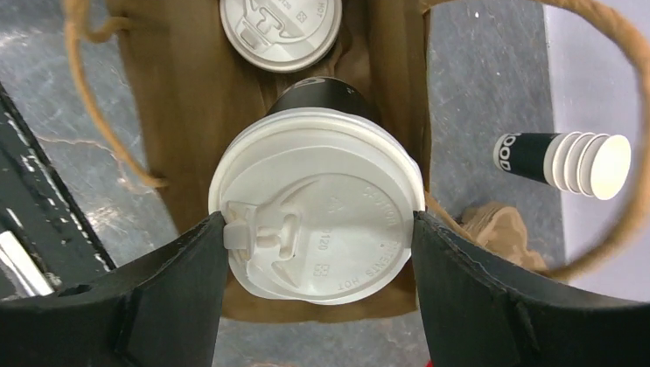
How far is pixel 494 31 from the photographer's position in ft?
1.83

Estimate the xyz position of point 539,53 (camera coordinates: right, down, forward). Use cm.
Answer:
(35.3, -21.4, 61.5)

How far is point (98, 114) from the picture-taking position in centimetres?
34.4

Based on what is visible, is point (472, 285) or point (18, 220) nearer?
point (472, 285)

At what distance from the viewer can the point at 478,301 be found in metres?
0.08

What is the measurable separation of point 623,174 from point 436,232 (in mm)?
528

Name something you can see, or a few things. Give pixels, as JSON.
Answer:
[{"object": "bag", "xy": [175, 97]}]

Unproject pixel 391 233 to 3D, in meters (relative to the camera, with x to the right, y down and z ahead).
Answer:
(0.024, 0.018, 0.140)

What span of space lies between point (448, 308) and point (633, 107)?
67.7 centimetres

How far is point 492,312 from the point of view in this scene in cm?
7.6

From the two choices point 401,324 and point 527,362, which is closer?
point 527,362

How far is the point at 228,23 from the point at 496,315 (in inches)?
10.16

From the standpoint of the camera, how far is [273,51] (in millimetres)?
272

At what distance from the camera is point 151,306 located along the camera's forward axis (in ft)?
0.26

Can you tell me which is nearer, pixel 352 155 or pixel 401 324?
pixel 352 155

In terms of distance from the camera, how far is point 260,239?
13.7cm

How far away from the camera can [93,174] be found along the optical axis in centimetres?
35.2

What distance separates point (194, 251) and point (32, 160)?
31.7 centimetres
